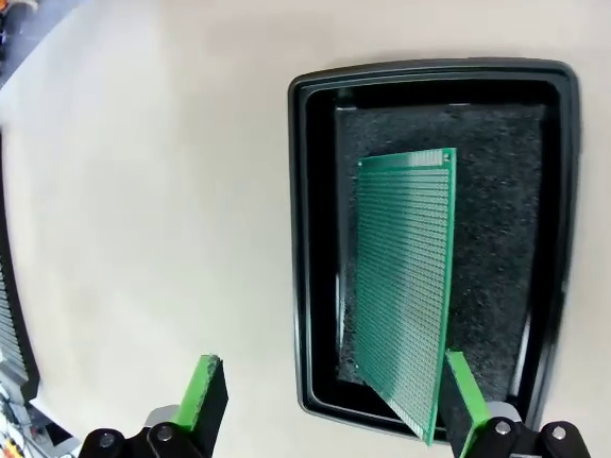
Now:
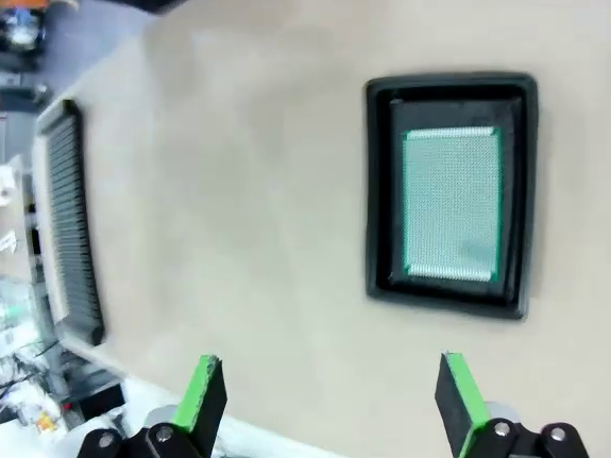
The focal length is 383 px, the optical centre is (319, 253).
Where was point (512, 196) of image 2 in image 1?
[534, 265]
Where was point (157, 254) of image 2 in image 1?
[71, 307]
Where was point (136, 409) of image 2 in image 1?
hidden
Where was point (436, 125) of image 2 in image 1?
[410, 148]
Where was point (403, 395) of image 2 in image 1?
out of view
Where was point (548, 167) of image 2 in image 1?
[591, 216]
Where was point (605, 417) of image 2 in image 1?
out of view
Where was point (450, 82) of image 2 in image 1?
[435, 75]
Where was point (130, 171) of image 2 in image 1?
[38, 205]
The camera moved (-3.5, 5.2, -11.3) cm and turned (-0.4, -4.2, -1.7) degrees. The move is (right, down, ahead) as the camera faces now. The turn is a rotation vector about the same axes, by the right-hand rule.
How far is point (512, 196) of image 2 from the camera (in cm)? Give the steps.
Same point in image 1: (534, 265)
Lens distortion: too large to triangulate
Depth by eye ~ 26.9 cm
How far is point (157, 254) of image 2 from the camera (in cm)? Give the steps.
Same point in image 1: (71, 307)
Lens distortion: too large to triangulate
Depth by eye ~ 52.6 cm
